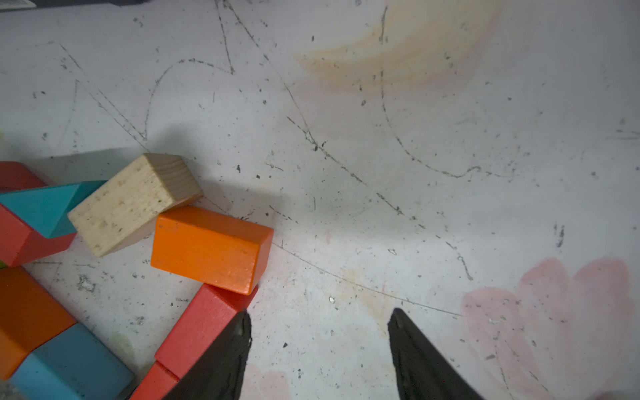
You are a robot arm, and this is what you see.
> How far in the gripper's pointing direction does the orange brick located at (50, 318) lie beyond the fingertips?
Roughly 4 cm ahead of the tips.
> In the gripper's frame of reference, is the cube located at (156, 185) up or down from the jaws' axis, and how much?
For the arm to point straight at the cube located at (156, 185), its up/down shift in the gripper's own frame is 4 cm up.
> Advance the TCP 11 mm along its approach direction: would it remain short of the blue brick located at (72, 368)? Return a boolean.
True
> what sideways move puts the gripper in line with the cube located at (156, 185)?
Looks like 9 cm to the left.
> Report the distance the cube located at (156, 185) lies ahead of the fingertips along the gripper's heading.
Roughly 5 cm.
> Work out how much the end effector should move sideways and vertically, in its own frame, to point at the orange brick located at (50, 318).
Move the gripper 19 cm to the left and 6 cm down.
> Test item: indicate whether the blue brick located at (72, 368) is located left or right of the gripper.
That's left.
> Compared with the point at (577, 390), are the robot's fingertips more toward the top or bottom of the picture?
The robot's fingertips are nearer the top of the picture than the point at (577, 390).
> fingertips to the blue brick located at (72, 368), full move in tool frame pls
The TCP reaches the blue brick located at (72, 368) after a tool-frame translation of 16 cm to the left, 8 cm down and 2 cm forward.
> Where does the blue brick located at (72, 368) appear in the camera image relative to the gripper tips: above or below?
In the camera image, the blue brick located at (72, 368) is below the gripper tips.
